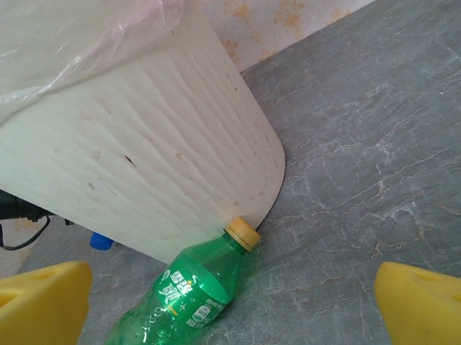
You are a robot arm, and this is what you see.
### How far ahead, along the approach direction, is the faintly ribbed cream bin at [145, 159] from the gripper fingers?
0.112 m

### How far must the fingertips go to be at the green bottle?
0.145 m

### If I wanted my jaws lined up with the faintly ribbed cream bin, how far would I slide sideways?
0.062 m left

